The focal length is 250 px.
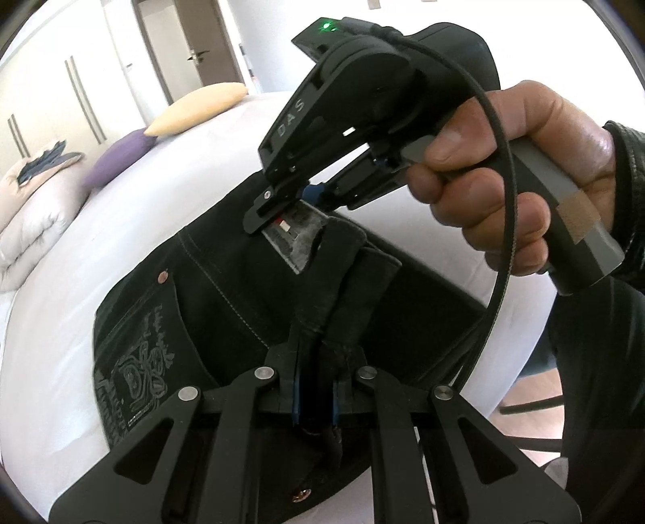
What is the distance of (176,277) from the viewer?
164mm

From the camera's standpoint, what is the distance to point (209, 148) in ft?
1.57

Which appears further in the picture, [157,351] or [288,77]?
[288,77]

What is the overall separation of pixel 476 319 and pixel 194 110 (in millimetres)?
886

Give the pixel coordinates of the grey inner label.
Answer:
[298, 234]

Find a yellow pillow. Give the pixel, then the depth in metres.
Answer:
[198, 109], 0.647 metres

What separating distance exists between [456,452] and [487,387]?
0.276ft

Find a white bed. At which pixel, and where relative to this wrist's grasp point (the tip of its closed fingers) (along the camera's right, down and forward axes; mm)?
[121, 210], offset (-418, -142, 284)

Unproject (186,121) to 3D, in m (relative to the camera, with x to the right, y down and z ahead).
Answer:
(-0.425, -0.452, 0.654)

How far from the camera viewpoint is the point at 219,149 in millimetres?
447

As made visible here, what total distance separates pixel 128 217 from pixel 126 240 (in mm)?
100

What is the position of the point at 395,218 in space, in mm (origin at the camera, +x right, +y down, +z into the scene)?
(65, -34, 198)

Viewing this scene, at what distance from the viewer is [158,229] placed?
294mm

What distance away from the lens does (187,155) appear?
0.50m

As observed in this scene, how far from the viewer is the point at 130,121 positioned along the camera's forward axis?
153.7 centimetres

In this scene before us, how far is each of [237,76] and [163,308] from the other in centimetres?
290.2

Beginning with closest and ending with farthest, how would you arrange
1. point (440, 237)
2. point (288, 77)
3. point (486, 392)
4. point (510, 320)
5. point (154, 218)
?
point (486, 392) → point (510, 320) → point (440, 237) → point (154, 218) → point (288, 77)

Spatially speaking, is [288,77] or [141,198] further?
[288,77]

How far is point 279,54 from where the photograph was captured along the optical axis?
1675 millimetres

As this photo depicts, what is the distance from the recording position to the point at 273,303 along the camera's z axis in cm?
14.3
